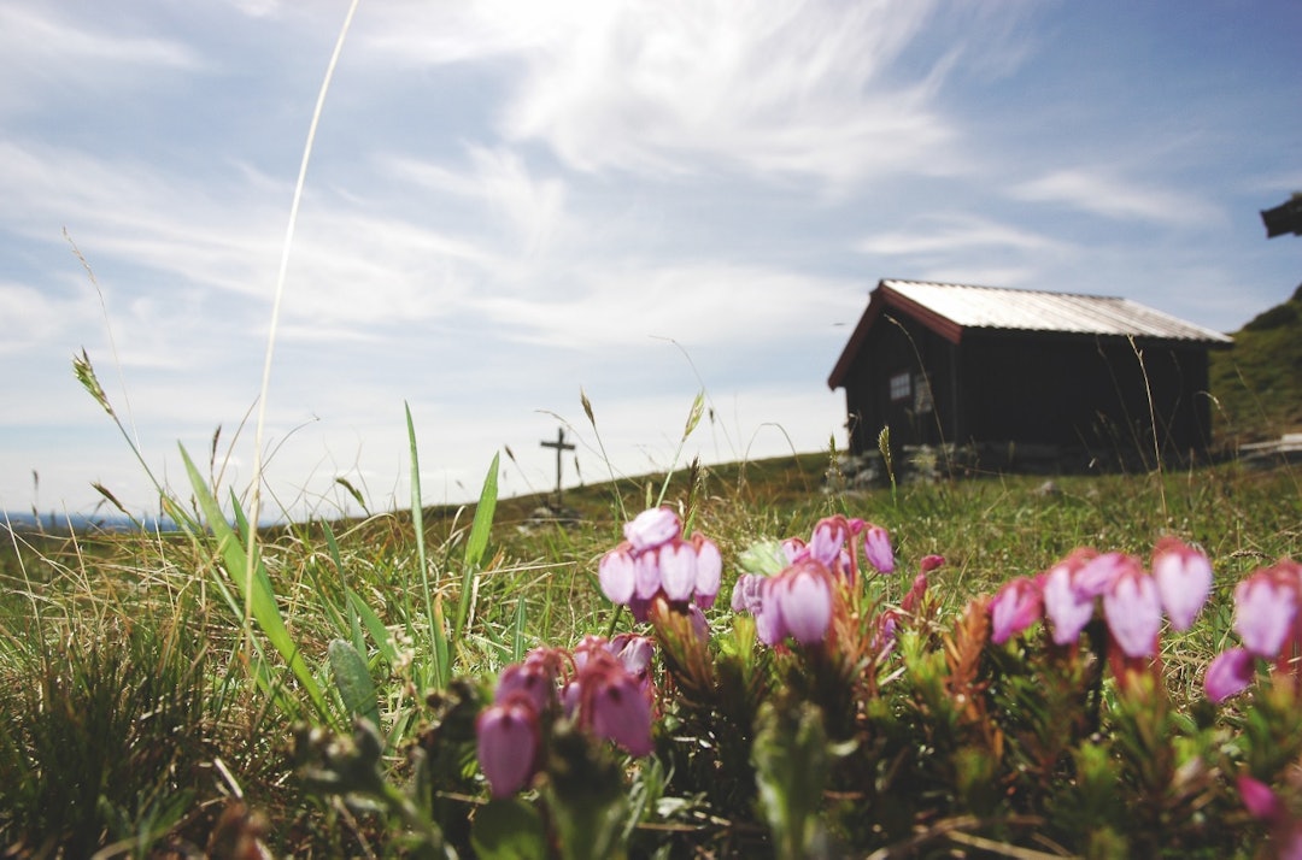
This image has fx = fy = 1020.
Range to the pink flower at (661, 565) in cm? A rough figure will do. Write numbers in words.
Twenty-three centimetres.
Along its longest axis, how long is the blade of grass at (421, 558) in cm? A rough figure will do. Write numbers in words.
Eight centimetres.
Is the pink flower at (661, 565)'s width bigger than 4 centimetres? True or false?
False.
